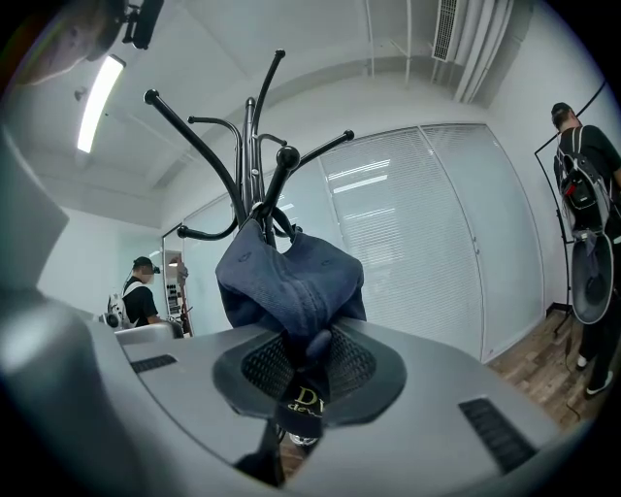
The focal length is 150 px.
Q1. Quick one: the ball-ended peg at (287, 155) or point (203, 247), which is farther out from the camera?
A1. point (203, 247)

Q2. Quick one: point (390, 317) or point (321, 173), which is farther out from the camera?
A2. point (321, 173)

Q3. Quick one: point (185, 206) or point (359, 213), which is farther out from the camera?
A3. point (185, 206)

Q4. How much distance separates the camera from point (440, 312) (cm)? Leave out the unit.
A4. 98.2

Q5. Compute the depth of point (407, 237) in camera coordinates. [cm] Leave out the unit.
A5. 111.4

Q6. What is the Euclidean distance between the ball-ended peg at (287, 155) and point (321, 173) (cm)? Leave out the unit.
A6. 139.5

